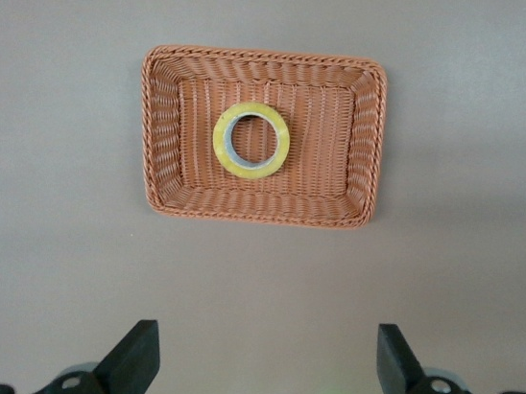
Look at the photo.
How about the basket @ 329,98, does it exceed 58 centimeters across? Yes or no?
=> No
Can u tell how long the basket @ 329,98 is
(in centimeters)
=> 34.5 centimeters
What depth does the camera see the basket @ 329,98 at, in centimeters?
=> 57.6 centimeters
